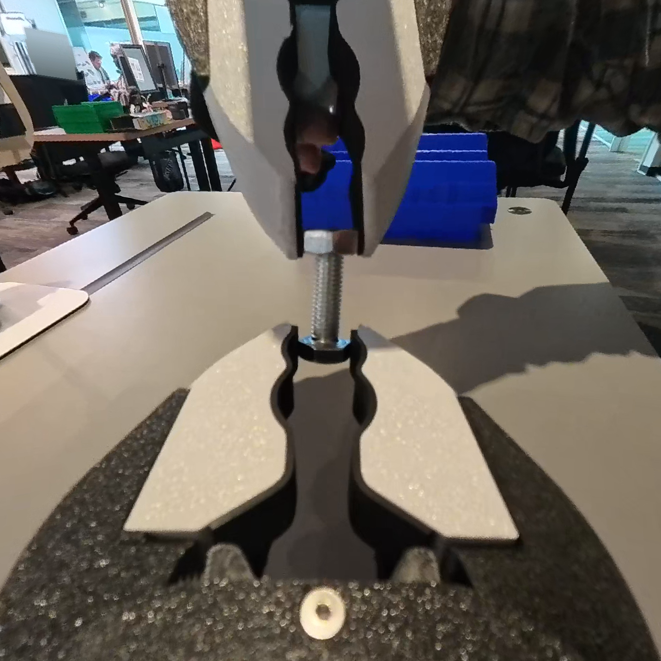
**Question:** Along the viewing direction, how far away is the plaid sleeve at <603, 34>?
**Answer:** Roughly 21.4 cm.

**Question:** Who's farther from the camera here, the bolt at <326, 298> or the spot at pixel <636, 116>?
**Answer:** The spot at pixel <636, 116>.

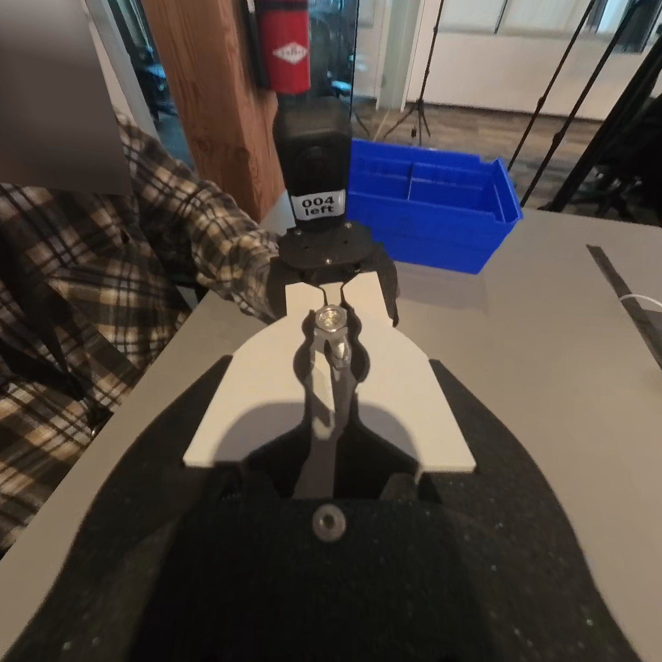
**Question:** Along the viewing direction, how far away is the spot at pixel <379, 219>?
**Answer:** Roughly 39.3 cm.

**Question:** Who's farther from the camera here, the bolt at <339, 354> or the bin at <430, 229>?
**Answer:** The bin.

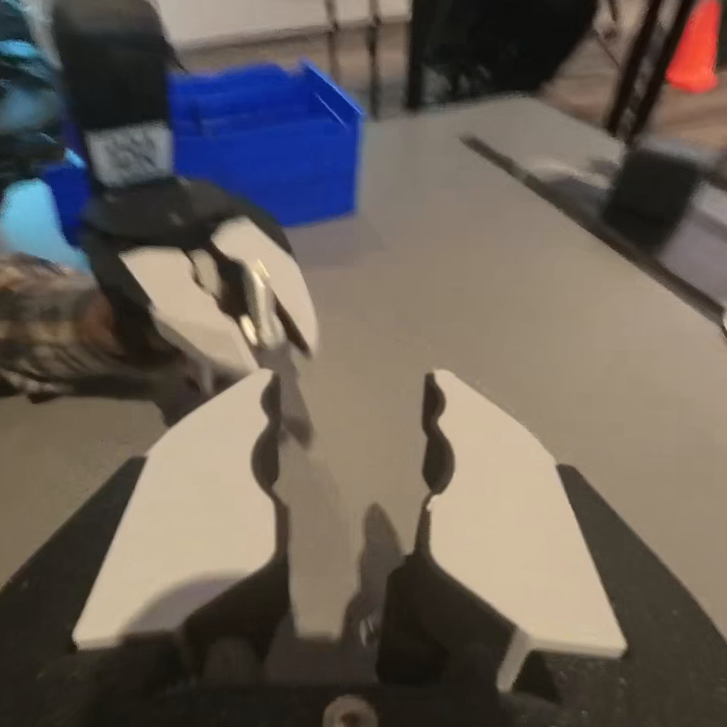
**Question:** Along the viewing direction, how far away is the small black box at <647, 193>?
**Answer:** Roughly 48.3 cm.

**Question:** Who's farther from the camera here, the blue bin at <268, 157> or the bolt at <262, 311>?
**Answer:** The blue bin.

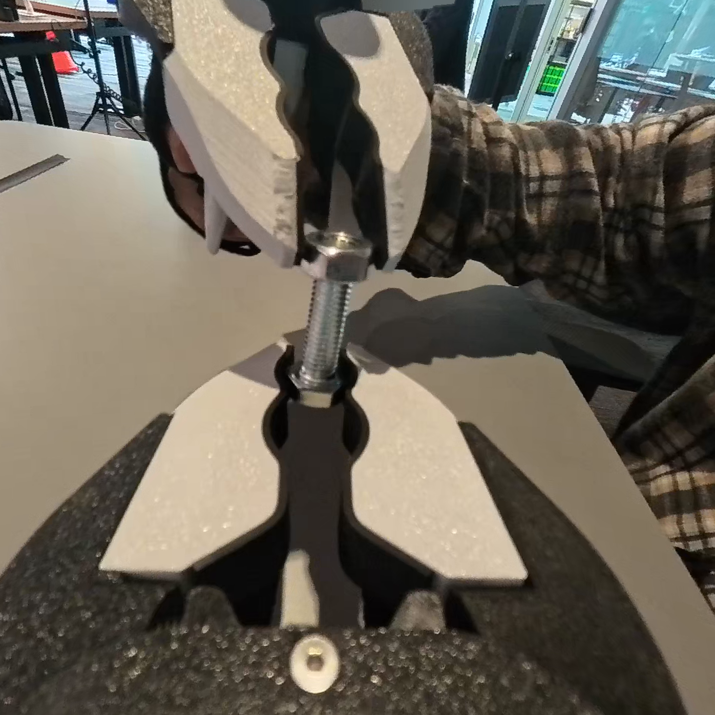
**Question:** Along the viewing direction, how far away is the spot at pixel <338, 695>?
**Answer:** Roughly 4.5 cm.

**Question:** Who's farther from the camera here, the spot at pixel <338, 624> or the spot at pixel <684, 270>?
**Answer:** The spot at pixel <684, 270>.

